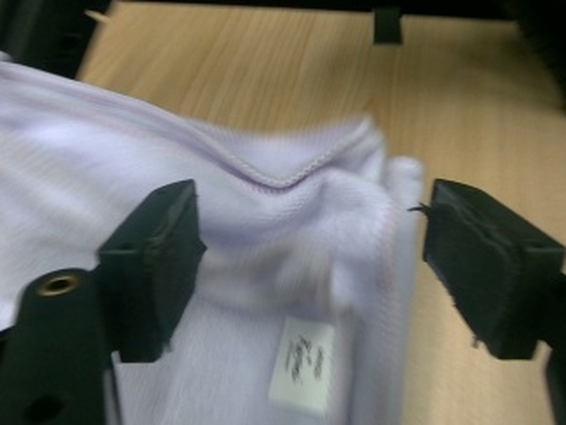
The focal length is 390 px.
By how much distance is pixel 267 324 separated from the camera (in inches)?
7.12

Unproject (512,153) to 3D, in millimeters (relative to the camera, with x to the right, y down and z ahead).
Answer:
(136, -35, 225)

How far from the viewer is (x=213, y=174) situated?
220 millimetres

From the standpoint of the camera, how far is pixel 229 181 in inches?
8.64

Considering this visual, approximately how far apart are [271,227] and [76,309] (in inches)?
5.82

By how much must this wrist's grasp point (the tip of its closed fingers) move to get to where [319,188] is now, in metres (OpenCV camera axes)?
(0.009, -0.015, 0.102)

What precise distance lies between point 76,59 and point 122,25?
0.689 feet

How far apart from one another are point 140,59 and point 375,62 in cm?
18.5

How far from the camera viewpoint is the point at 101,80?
295 mm

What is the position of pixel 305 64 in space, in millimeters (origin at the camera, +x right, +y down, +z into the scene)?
(17, -111, 289)

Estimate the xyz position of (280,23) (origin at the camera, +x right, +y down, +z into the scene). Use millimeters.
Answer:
(-2, -158, 321)

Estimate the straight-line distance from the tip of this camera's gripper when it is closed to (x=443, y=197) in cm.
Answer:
3.4

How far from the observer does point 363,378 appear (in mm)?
164

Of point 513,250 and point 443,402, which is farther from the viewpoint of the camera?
point 443,402

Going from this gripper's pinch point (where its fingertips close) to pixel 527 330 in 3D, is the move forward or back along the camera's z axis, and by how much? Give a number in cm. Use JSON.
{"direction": "back", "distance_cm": 3.7}

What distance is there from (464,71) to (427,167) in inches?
3.71

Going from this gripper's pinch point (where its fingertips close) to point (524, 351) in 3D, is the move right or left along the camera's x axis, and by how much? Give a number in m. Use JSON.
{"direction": "right", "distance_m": 0.038}

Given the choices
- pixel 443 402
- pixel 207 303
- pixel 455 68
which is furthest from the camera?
pixel 455 68

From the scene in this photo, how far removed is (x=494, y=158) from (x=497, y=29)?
13.2cm

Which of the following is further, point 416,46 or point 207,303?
point 416,46

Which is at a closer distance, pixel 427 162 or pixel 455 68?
pixel 427 162

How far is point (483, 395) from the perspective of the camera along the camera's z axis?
0.16m

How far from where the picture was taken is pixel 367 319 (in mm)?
178

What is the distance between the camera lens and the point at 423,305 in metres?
0.18

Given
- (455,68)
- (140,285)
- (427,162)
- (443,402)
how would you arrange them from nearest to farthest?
(140,285)
(443,402)
(427,162)
(455,68)

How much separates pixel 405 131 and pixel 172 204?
19.2cm

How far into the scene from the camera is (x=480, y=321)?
0.268 ft
